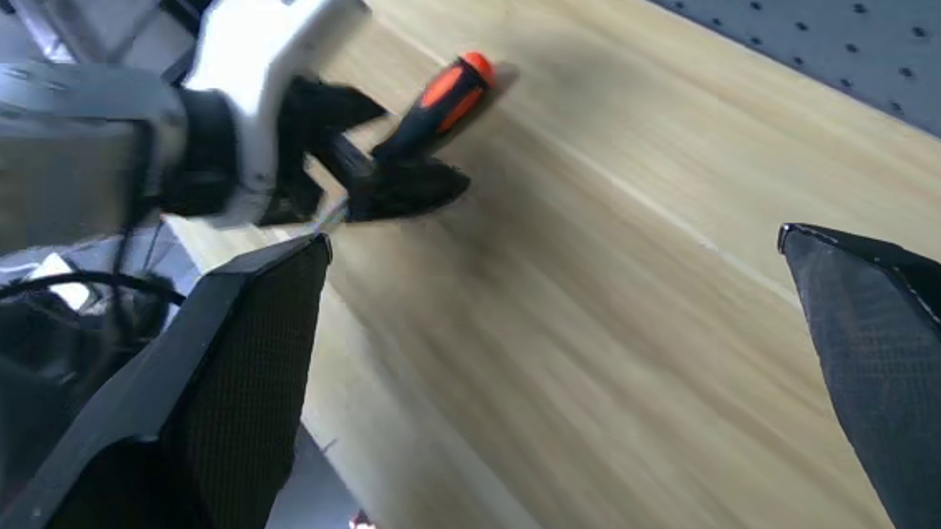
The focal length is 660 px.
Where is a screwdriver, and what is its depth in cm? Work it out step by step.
Location: (459, 88)
Endpoints: (419, 97), (454, 132)
Apparent size = sqrt((454 - 419)^2 + (132 - 97)^2) = 49 px
Physical size: about 2.9 cm
Distance = focal length * physical size / apparent size = 660 * 2.9 / 49 = 39.1 cm
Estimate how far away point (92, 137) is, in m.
0.231
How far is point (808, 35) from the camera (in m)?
0.306
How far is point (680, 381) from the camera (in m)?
0.278
